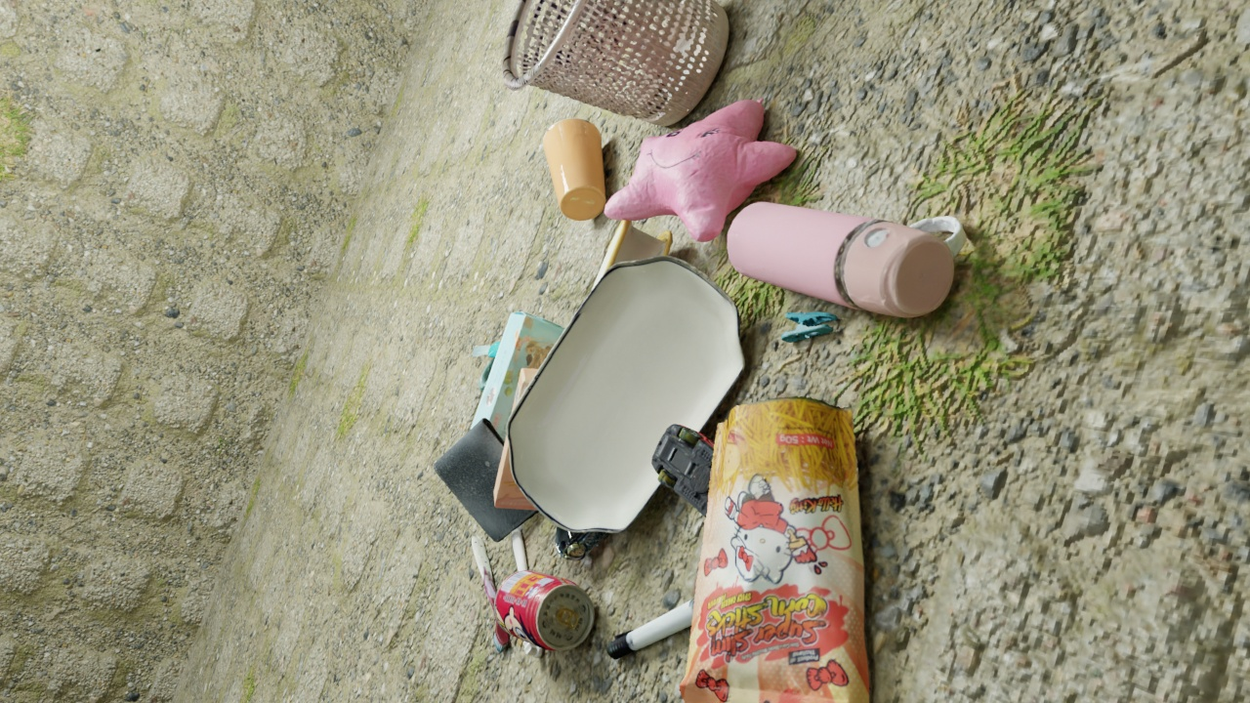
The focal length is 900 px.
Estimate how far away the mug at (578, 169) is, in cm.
114.7
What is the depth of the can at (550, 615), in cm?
85.7
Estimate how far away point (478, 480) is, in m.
1.002
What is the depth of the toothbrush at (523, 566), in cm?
96.4
